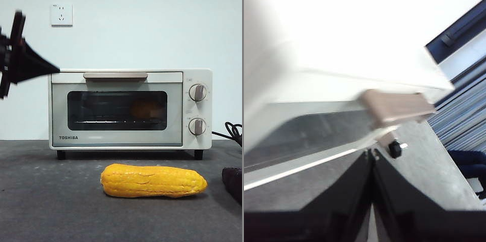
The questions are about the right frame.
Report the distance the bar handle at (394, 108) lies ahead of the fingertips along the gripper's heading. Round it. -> 4 in.
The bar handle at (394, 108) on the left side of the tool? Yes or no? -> No.
